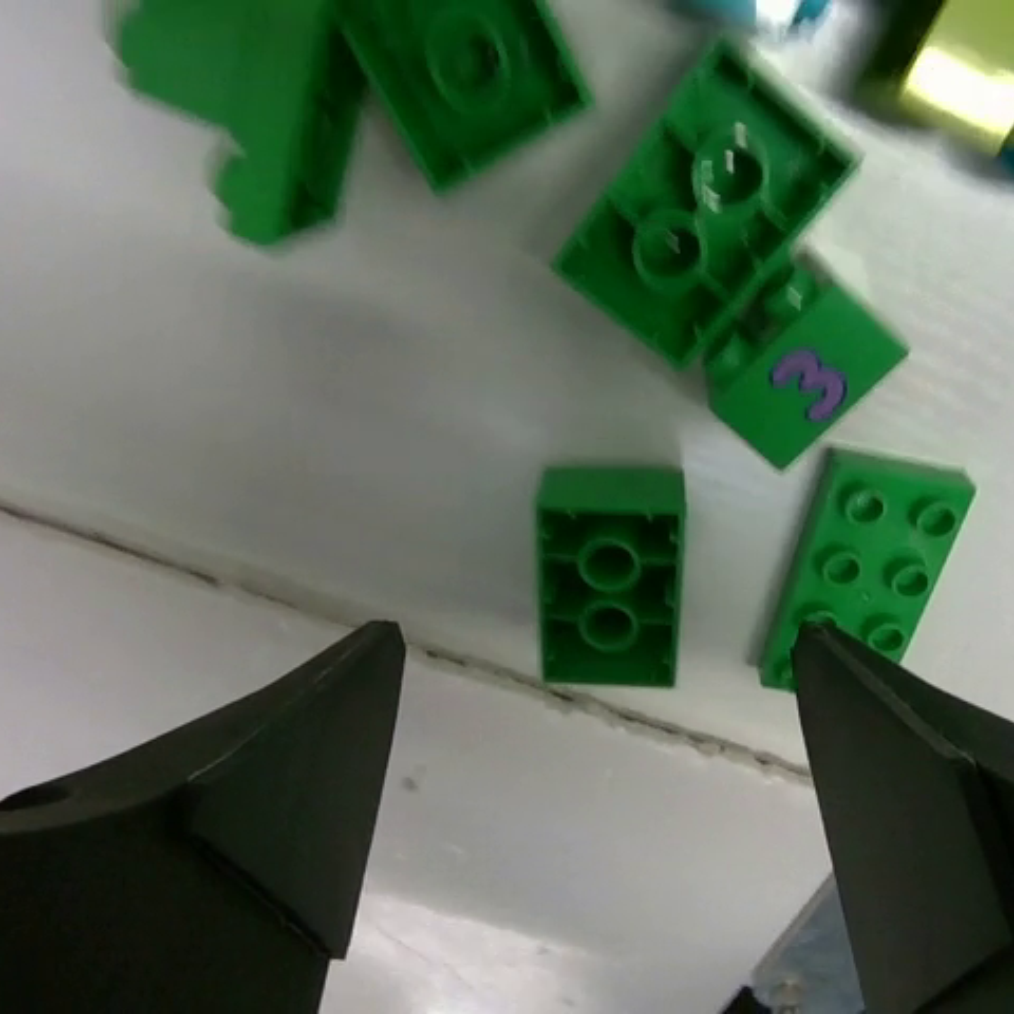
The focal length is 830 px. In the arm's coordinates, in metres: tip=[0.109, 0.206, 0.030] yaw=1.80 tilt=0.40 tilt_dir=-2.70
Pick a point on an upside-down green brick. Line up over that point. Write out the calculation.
Upside-down green brick: pixel (611, 577)
Going straight down, the gripper lands at: (609, 553)
Gap right in the image ≈ 0.000 m
Gap up in the image ≈ -0.007 m
Image right, in the arm's axes = (cos(yaw), sin(yaw)) = (cos(1.80), sin(1.80)) = (-0.227, 0.974)
Image up, in the arm's axes = (-sin(yaw), cos(yaw)) = (-0.974, -0.227)
Move = gap right · image right + gap up · image up = 0.000 · (-0.227, 0.974) + (-0.007) · (-0.974, -0.227) = (0.007, 0.002) m
New position = tip + move = (0.109, 0.206) + (0.007, 0.002) = (0.116, 0.208) m
Distance to move = √(0.007² + 0.002²) = 0.007 m
Lined up before moving (within 0.02 m)? 0.007 < 0.02, so yes
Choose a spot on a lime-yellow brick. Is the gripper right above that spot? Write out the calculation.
Lime-yellow brick: pixel (977, 64)
Going straight down, the gripper lands at: (609, 553)
Gap right in the image ≈ 0.056 m
Gap up in the image ≈ 0.091 m
Image right, in the arm's axes = (cos(yaw), sin(yaw)) = (cos(1.80), sin(1.80)) = (-0.227, 0.974)
Image up, in the arm's axes = (-sin(yaw), cos(yaw)) = (-0.974, -0.227)
Move = gap right · image right + gap up · image up = 0.056 · (-0.227, 0.974) + 0.091 · (-0.974, -0.227) = (-0.101, 0.034) m
New position = tip + move = (0.109, 0.206) + (-0.101, 0.034) = (0.008, 0.240) m
Distance to move = √((-0.101)² + 0.034²) = 0.107 m
Lined up (within 0.02 m)? 0.107 ≥ 0.02, so no
